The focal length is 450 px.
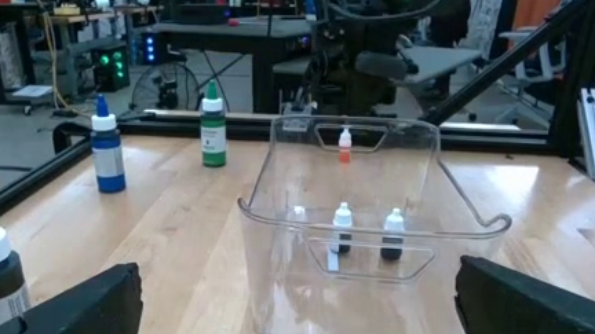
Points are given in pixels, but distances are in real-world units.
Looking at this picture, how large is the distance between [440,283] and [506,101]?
12.533 feet

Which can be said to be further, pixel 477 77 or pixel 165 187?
pixel 477 77

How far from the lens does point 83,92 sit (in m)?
3.971

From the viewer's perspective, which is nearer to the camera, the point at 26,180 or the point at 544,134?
the point at 26,180

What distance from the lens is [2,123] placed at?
3381 mm

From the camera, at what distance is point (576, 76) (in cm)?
67.4

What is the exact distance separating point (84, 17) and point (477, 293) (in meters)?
4.082

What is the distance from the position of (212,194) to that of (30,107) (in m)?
3.969

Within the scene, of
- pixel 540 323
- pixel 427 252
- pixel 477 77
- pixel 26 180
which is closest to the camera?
pixel 540 323

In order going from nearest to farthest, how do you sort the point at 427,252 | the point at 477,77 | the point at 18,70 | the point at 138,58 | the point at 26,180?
1. the point at 427,252
2. the point at 26,180
3. the point at 477,77
4. the point at 18,70
5. the point at 138,58

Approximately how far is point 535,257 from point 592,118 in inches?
13.05

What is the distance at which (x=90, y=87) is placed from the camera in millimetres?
4012

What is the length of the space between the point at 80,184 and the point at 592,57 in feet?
2.335

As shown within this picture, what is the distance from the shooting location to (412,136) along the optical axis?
1.517 feet

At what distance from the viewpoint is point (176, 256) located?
1.327ft

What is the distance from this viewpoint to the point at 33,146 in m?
2.945

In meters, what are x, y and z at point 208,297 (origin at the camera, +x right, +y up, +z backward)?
(-0.072, -0.106, -0.351)

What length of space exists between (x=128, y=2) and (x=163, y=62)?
134.5 cm

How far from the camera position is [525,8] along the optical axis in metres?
4.092

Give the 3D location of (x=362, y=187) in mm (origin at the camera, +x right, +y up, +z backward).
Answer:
(68, -23, -483)

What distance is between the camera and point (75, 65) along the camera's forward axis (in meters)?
3.786

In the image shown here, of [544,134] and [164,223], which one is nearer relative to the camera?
[164,223]

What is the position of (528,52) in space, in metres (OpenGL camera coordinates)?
(0.325, 0.161, -0.675)
